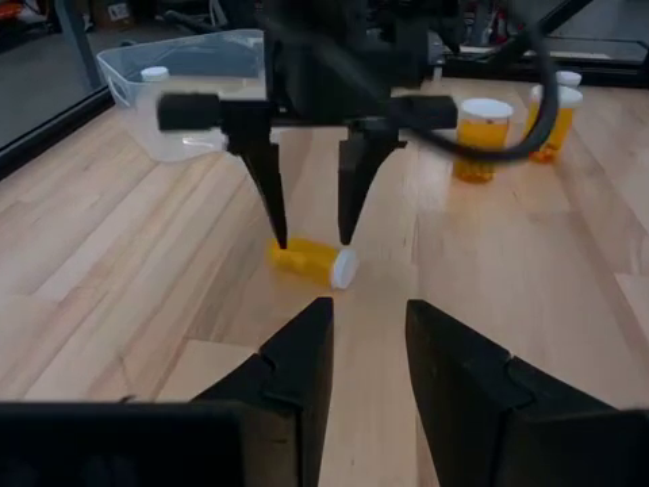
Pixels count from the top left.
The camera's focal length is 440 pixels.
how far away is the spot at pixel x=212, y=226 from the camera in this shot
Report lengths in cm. around 36.2 centimetres
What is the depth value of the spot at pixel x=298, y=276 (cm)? around 31.3 centimetres
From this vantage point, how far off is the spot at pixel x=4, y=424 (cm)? around 3.5 centimetres
